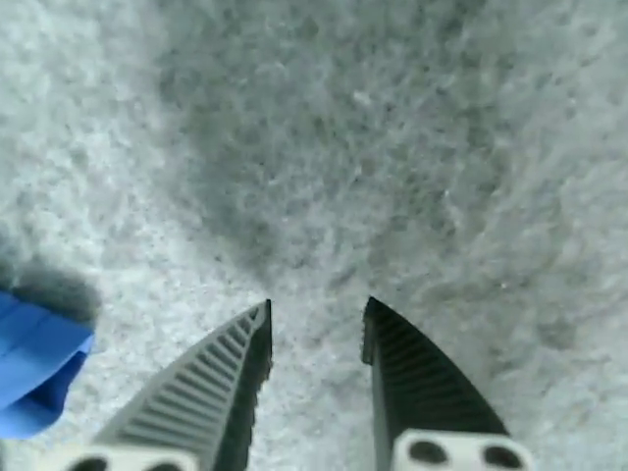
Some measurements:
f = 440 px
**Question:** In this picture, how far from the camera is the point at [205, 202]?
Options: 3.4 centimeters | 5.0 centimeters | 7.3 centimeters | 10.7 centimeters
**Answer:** 10.7 centimeters

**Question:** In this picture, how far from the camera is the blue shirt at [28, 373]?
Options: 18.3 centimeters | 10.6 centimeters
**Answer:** 10.6 centimeters

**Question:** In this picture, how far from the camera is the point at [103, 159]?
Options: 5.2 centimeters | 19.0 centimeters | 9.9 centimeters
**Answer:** 9.9 centimeters

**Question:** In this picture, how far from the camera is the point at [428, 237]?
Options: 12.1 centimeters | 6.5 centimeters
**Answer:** 12.1 centimeters

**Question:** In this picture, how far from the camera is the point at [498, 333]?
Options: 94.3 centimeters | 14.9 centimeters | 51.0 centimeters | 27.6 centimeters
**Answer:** 14.9 centimeters

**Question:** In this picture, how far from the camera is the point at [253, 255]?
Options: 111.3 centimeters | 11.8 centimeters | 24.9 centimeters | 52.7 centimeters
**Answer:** 11.8 centimeters

